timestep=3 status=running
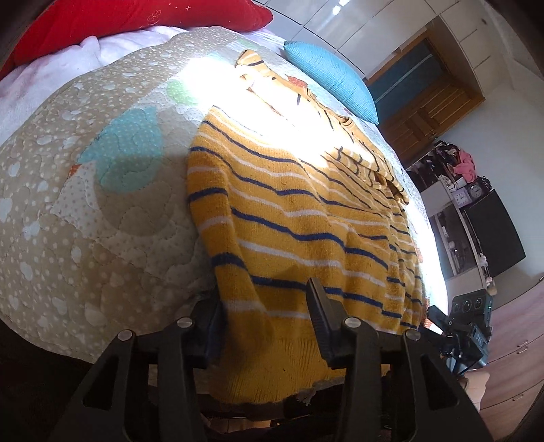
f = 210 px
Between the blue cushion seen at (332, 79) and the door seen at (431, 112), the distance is 106.2in.
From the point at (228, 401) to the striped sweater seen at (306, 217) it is 5.4in.
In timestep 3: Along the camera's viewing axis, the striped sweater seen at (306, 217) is 6.3in out.
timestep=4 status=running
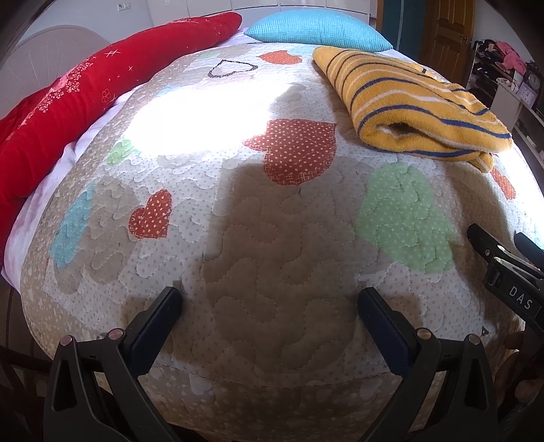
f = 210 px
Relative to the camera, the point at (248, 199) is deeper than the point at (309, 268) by 1.1in.
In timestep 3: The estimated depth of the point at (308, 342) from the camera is 4.8in.
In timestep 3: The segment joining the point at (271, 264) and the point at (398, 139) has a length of 124.4in.
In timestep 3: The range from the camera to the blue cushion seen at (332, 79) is 21.2in.
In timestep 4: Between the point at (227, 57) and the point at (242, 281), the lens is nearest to the point at (242, 281).
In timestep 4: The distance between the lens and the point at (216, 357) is 3.5in.
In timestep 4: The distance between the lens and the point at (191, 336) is 3.7in.
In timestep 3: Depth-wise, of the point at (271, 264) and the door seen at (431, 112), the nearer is the point at (271, 264).
